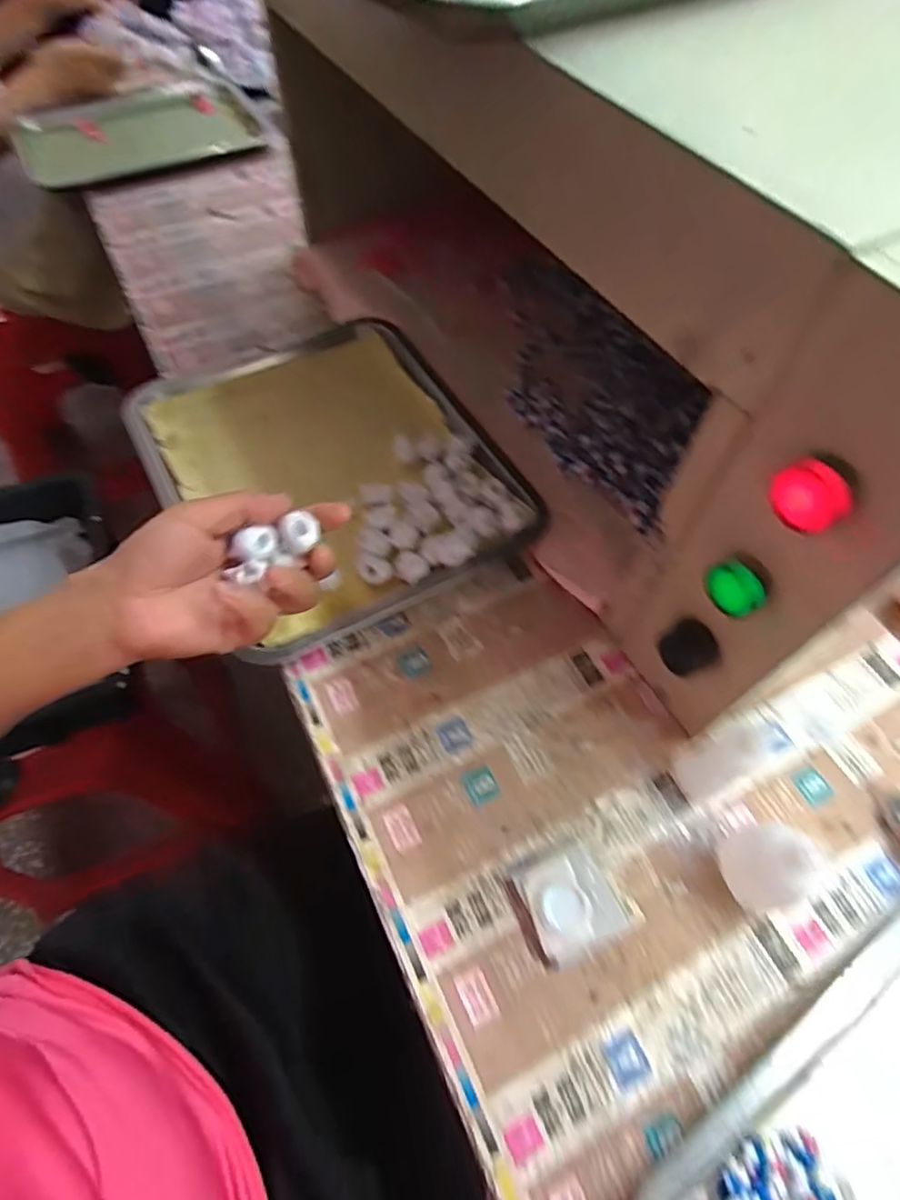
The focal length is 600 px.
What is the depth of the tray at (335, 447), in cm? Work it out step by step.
Edges: (244, 657), (543, 502)
Physical size ≈ 28.7 cm
Size in the image = √((543 - 244)² + (657 - 502)²) = 337 px
Distance from the camera = focal length × physical size / size in the image = 600 × 28.7 / 337 = 51.1 cm
